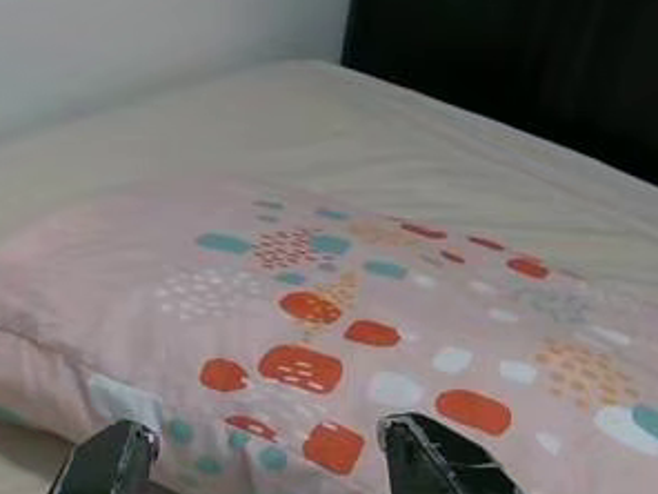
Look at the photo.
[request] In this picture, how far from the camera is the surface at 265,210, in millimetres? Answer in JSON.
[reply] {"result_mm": 665}
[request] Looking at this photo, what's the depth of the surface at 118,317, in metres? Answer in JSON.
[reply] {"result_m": 0.519}
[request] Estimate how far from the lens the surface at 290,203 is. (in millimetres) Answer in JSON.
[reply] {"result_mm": 692}
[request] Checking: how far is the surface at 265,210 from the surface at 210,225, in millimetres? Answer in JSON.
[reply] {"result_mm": 54}
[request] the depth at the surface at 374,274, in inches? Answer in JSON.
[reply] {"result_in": 23.0}
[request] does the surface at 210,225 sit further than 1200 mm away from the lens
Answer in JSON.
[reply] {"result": false}
